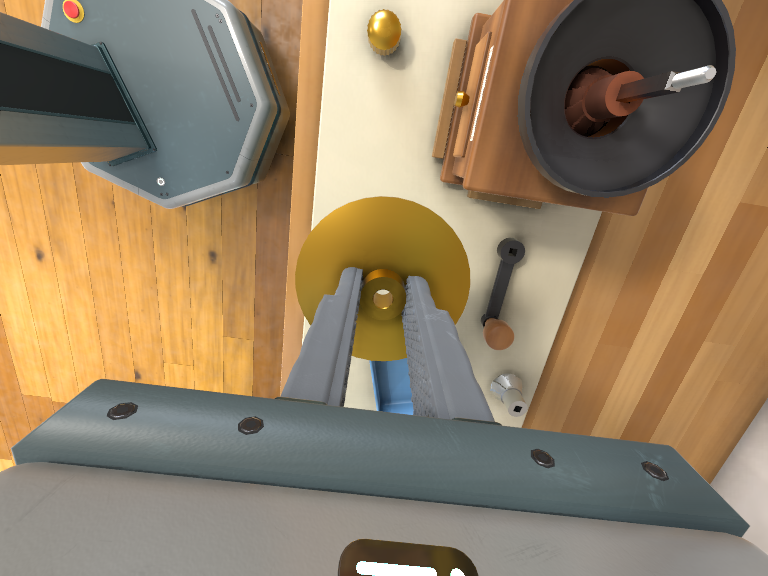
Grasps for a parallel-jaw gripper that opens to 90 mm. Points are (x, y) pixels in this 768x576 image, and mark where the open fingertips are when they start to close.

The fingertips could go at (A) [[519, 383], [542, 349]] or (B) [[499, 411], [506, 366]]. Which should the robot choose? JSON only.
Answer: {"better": "B", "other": "finger_hits_object"}

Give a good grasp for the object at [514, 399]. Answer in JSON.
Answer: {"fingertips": [[505, 412], [509, 365]]}

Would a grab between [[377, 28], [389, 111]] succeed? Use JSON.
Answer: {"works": false, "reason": "finger_hits_object"}

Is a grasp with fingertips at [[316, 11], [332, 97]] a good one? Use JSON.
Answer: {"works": false, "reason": "misses"}

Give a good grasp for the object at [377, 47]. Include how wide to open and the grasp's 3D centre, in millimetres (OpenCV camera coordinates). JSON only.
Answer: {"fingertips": [[354, 34], [412, 36]], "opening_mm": 47, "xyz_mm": [0, -205, 286]}

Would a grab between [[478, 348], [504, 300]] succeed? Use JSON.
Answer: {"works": true}

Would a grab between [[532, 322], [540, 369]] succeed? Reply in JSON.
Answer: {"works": false, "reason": "misses"}

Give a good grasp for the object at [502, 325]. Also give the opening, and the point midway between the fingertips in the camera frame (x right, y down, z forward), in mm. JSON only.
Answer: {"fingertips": [[471, 336], [513, 313]], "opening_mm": 50, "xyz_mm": [113, 39, 369]}

